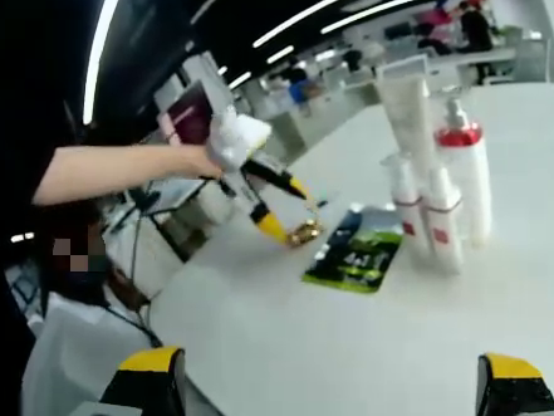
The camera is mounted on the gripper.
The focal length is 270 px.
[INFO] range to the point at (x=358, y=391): 6.7 in
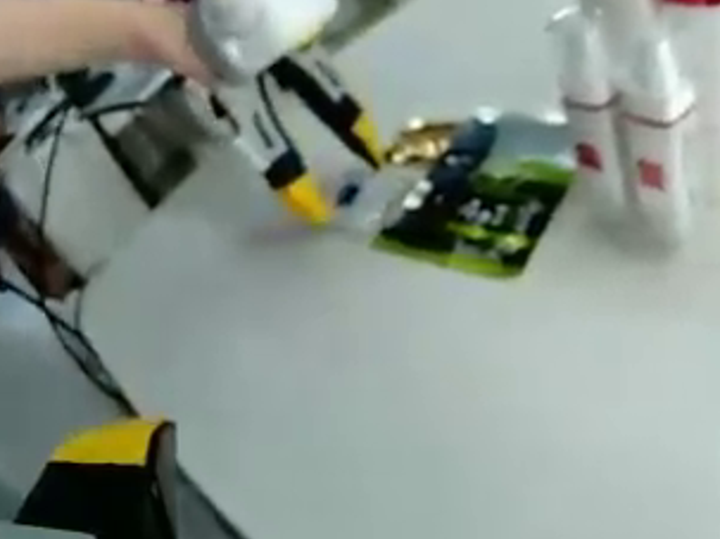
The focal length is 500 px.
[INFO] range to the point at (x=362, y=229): 14.1 in
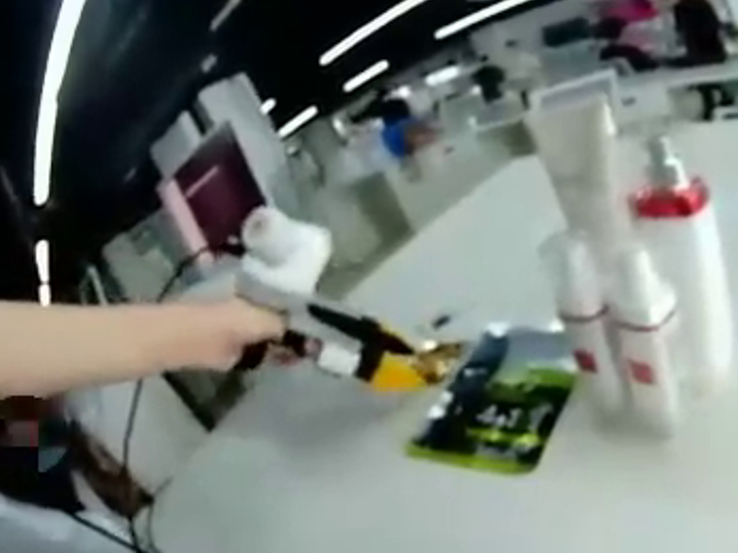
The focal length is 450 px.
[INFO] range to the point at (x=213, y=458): 19.7 in
